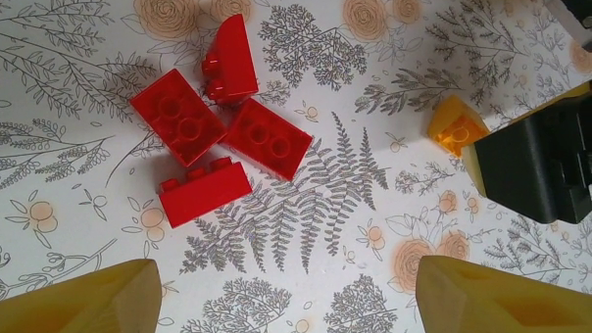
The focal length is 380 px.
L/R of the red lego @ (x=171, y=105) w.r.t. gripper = left
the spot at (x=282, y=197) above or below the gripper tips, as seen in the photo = above
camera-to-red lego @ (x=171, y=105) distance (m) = 0.216
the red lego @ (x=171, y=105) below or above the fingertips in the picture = above
